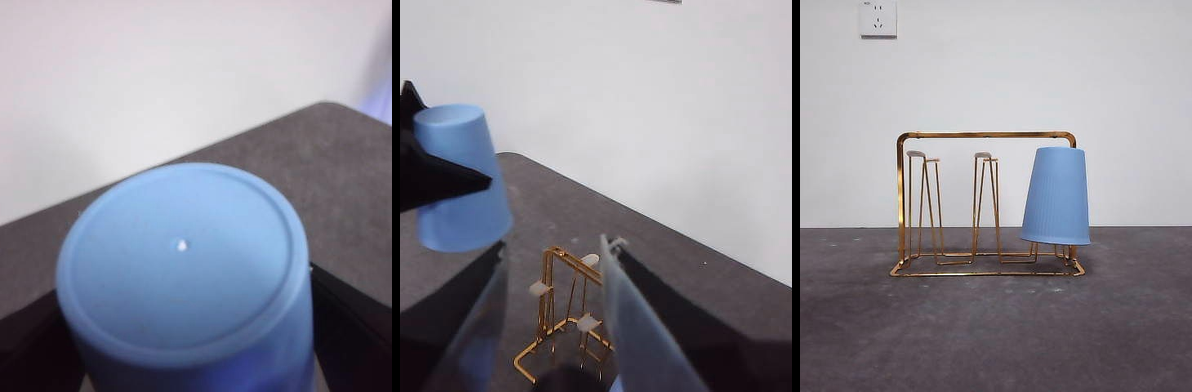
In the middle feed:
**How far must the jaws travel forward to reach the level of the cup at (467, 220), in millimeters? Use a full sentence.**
Only counting the approach direction, the cup at (467, 220) is forward of the fingertip plane by 204 millimeters.

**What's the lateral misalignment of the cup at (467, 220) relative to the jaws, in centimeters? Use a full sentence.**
Compared with the fingertips, the cup at (467, 220) sits off to the side by 7.6 centimeters to the left.

